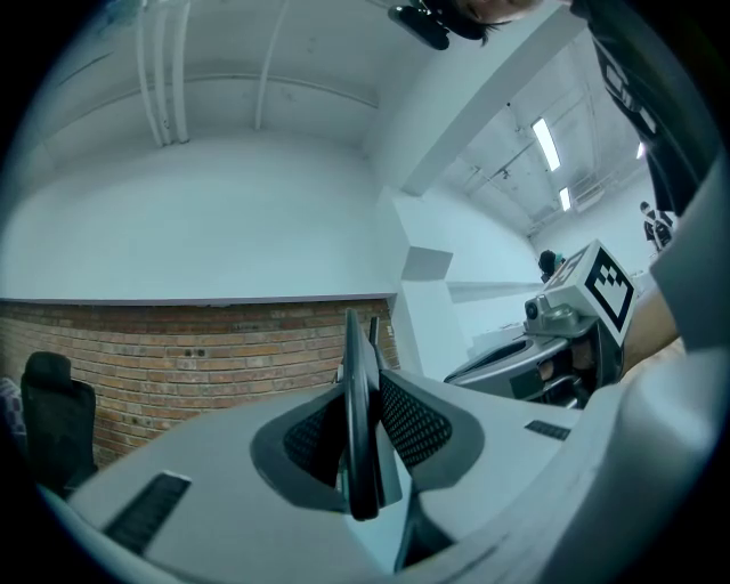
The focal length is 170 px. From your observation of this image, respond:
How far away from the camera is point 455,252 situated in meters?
1.499

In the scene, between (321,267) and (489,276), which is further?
(489,276)

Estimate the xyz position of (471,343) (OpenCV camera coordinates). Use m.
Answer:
(0.875, 0.447, 1.253)

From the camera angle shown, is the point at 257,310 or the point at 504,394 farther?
the point at 257,310

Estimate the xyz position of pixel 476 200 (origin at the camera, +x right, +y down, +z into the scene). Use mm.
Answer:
(1995, -1625, 2579)

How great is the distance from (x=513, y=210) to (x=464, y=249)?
2858 millimetres

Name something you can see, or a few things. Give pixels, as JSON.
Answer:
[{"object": "thin dark slab", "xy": [355, 411]}]

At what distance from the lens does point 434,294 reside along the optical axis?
42.02 inches

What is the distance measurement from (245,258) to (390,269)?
80.3 cm

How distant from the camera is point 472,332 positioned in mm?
1424

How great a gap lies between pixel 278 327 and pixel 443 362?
0.918 meters

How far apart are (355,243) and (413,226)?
0.372 meters

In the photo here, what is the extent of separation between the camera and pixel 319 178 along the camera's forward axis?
112.8 centimetres

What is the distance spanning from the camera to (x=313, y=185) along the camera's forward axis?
1072 millimetres

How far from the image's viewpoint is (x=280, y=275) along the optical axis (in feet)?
2.503

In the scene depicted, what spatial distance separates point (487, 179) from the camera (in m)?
2.130

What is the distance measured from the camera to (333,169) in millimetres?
1236

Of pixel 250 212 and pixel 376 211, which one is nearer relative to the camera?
pixel 250 212
